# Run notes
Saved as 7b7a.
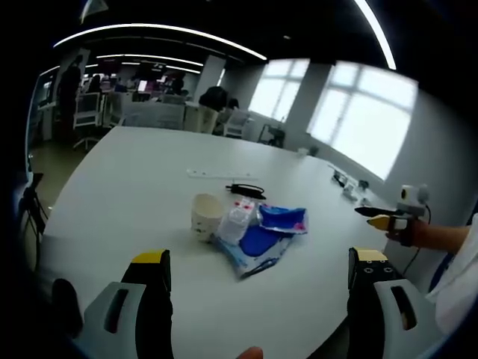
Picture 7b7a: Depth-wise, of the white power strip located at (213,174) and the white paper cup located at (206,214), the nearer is the white paper cup.
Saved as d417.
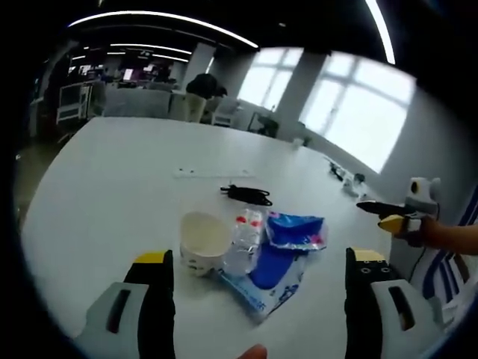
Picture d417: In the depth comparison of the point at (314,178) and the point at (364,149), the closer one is the point at (314,178).
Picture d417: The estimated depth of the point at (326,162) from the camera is 1422 mm.
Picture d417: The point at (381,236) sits 542 mm from the camera.
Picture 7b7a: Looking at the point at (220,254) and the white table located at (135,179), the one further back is the white table located at (135,179).
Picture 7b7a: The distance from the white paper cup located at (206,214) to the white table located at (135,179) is 297 mm.
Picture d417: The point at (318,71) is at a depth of 2268 mm.
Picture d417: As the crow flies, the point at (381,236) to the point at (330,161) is 1225 mm.
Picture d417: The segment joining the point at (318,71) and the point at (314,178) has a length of 2684 mm.
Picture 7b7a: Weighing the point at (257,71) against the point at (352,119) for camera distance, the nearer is the point at (352,119).
